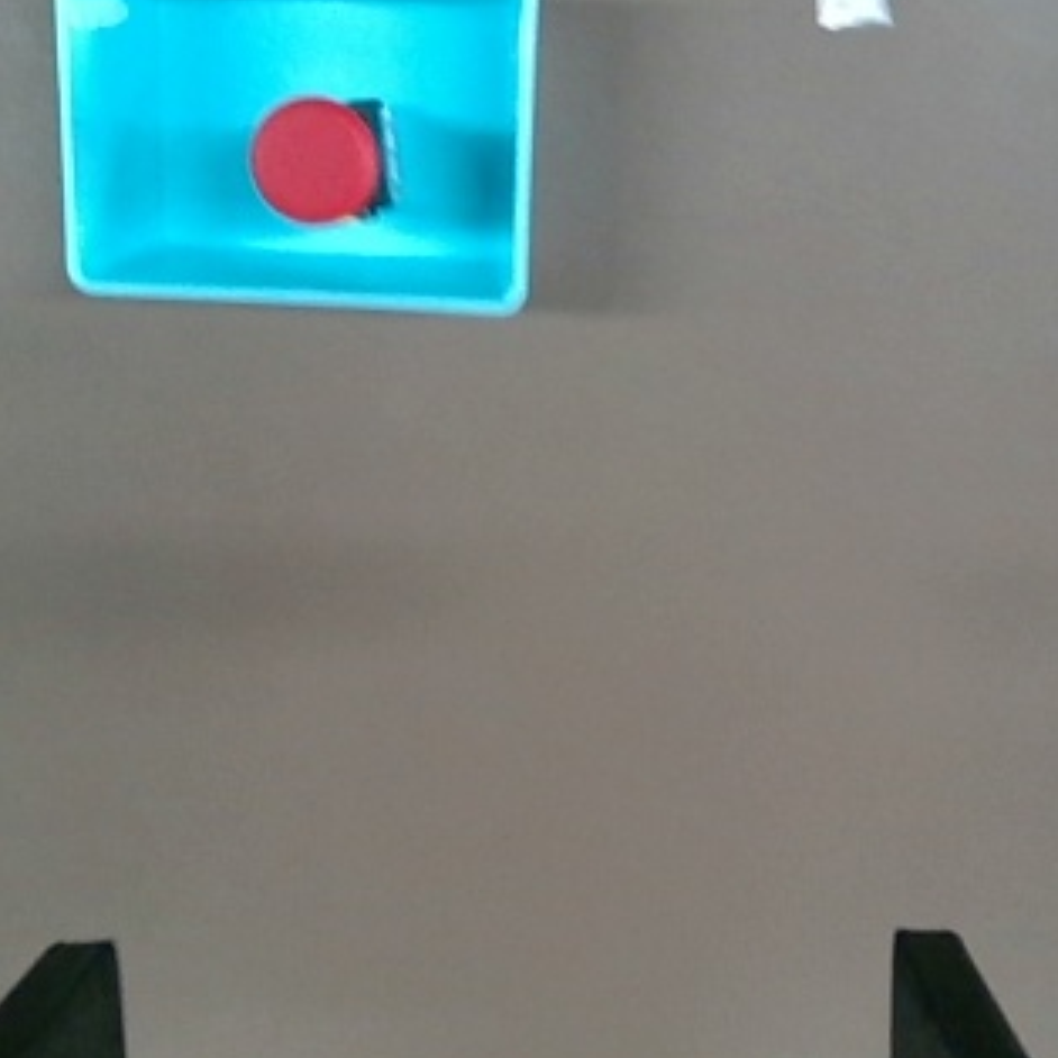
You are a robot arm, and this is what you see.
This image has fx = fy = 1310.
Q1. Quick check: the red button at <311, 156> wider than 0.087 m?
A) Yes
B) No
A1. B

Q2. For this image, determine the depth of the red button at <311, 156>.
A) 0.397 m
B) 0.188 m
A2. A

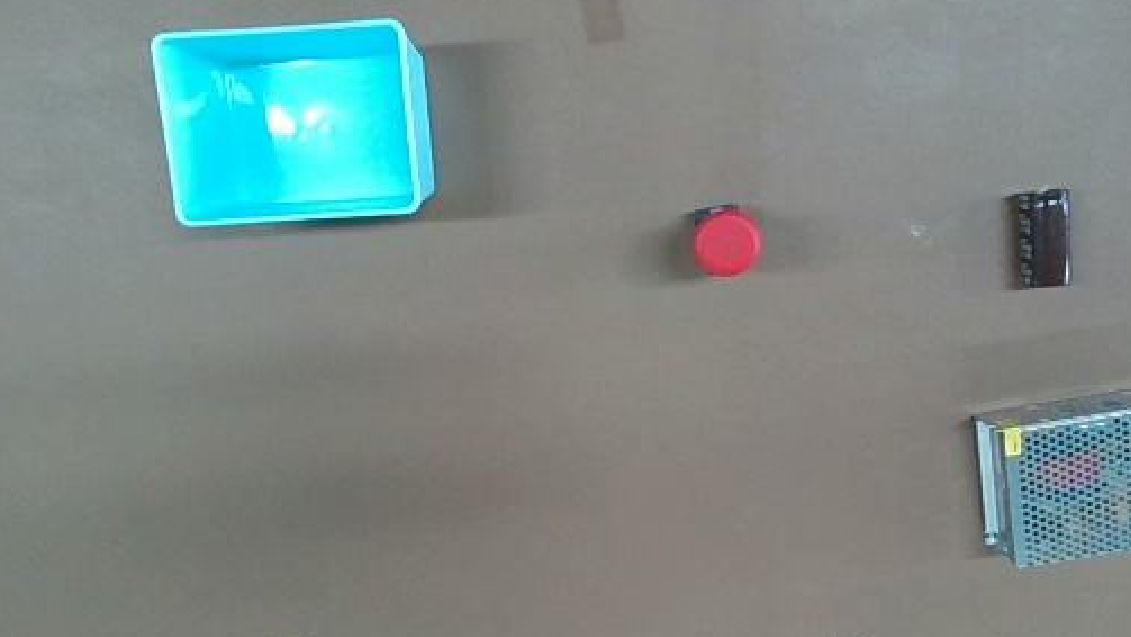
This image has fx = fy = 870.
Q3. For this image, determine the depth of the red button at <725, 237>.
A) 0.502 m
B) 0.313 m
A3. A

